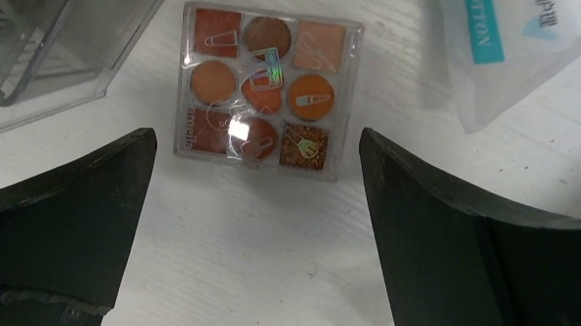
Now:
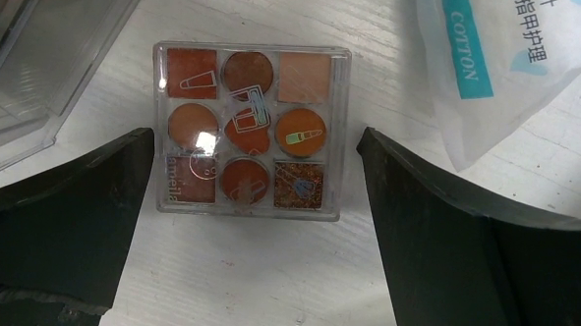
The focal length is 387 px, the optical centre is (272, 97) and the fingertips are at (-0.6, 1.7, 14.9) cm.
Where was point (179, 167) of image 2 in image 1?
[197, 117]
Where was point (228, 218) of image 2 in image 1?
[238, 169]
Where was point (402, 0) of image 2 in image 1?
out of view
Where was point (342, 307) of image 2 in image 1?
[352, 264]
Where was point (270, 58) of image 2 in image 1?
[289, 25]
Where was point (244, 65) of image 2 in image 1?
[264, 29]
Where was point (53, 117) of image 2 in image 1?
[105, 70]
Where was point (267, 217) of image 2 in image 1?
[274, 173]
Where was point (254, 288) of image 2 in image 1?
[270, 239]
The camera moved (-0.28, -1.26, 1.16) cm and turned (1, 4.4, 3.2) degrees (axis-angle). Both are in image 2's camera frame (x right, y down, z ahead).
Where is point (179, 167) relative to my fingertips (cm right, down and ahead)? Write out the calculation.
Same point in image 1: (197, 117)
Lens distortion: small
Corrected for the turn = (197, 117) rotated by (-1, -4.4, -3.2) degrees = (167, 129)
Shift in y = 129 - 167 = -38 px
Pixels from centre = 129 - 97 = 32 px
Depth = (focal length × move down - pixels from centre × move ahead) / shift = (387 × (-1.26) - 32 × 1.16) / (-38) = (-487.62 - 37.12) / (-38) = -524.74 / (-38) = 13.8 cm
Right of the camera = (x - centre x) × depth / focal length = (179 - 272) × 13.8 / 387 = -3.3 cm
Down from the camera = (y - centre y) × depth / focal length = (167 - 97) × 13.8 / 387 = 2.5 cm
Offset = (right, down, depth) - fingertips = (-3.3, 2.5, 13.8) - (-0.6, 1.7, 14.9) = (-2.7, 0.8, -1.1) cm
Is that point where the fingertips would close? maybe
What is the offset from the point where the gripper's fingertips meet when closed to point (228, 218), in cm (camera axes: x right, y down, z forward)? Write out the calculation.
Same point in image 1: (238, 169)
Lens distortion: small
Corrected for the turn = (238, 169) rotated by (-1, -4.4, -3.2) degrees = (212, 179)
Shift in y = 179 - 218 = -39 px
Pixels from centre = 179 - 97 = 82 px
Depth = (focal length × move down - pixels from centre × move ahead) / shift = (387 × (-1.26) - 82 × 1.16) / (-39) = (-487.62 - 95.12) / (-39) = -582.74 / (-39) = 14.9 cm
Right of the camera = (x - centre x) × depth / focal length = (228 - 272) × 14.9 / 387 = -1.7 cm
Down from the camera = (y - centre y) × depth / focal length = (218 - 97) × 14.9 / 387 = 4.7 cm
Offset = (right, down, depth) - fingertips = (-1.7, 4.7, 14.9) - (-0.6, 1.7, 14.9) = (-1.1, 3.0, 0.0) cm
Is that point where the fingertips would close? no
